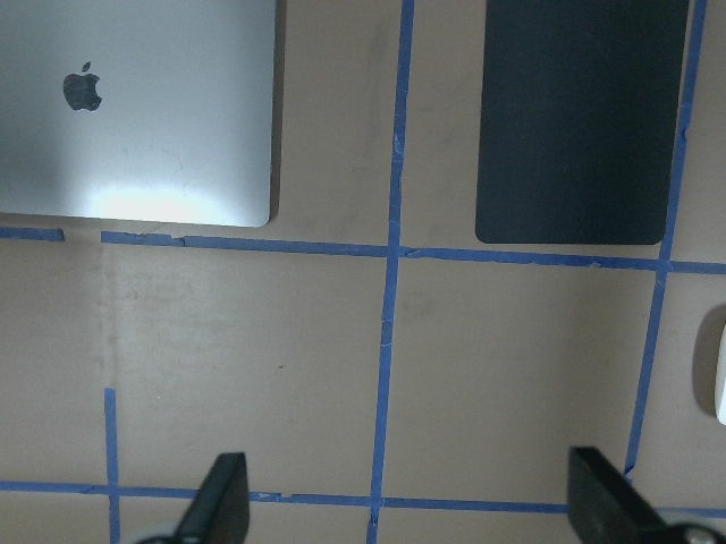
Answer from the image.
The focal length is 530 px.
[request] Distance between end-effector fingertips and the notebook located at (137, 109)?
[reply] 384 mm
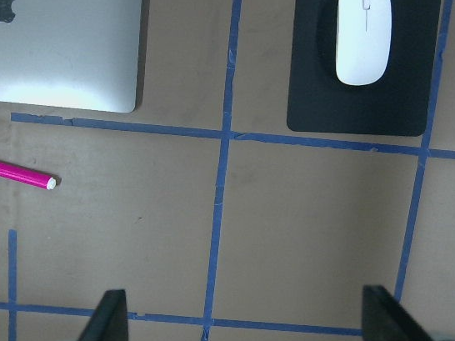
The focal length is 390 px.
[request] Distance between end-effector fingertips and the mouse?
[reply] 355 mm
